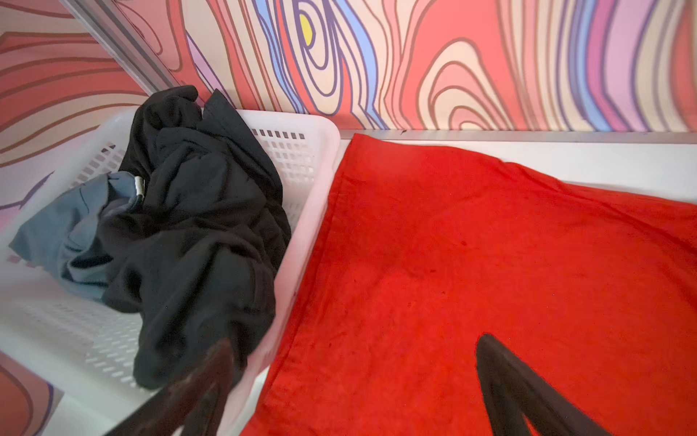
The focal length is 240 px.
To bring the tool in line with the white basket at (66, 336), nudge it left.
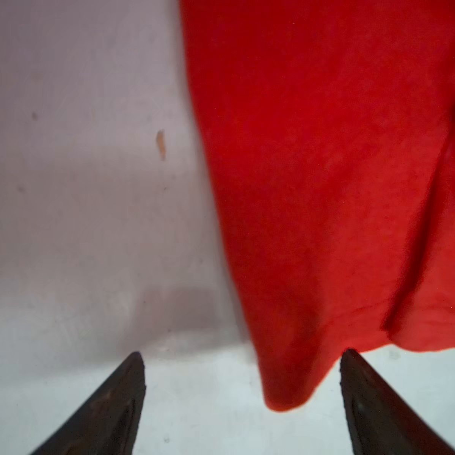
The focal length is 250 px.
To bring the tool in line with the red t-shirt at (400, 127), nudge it right.
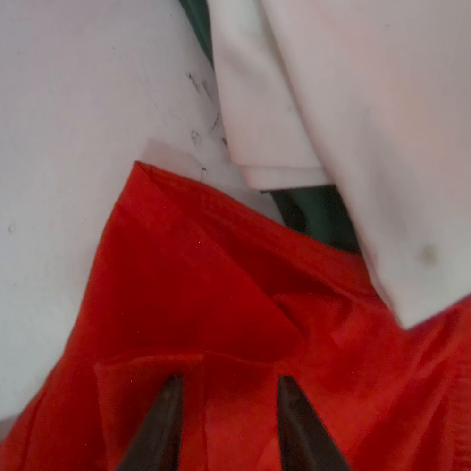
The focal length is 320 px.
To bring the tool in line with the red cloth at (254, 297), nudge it right.
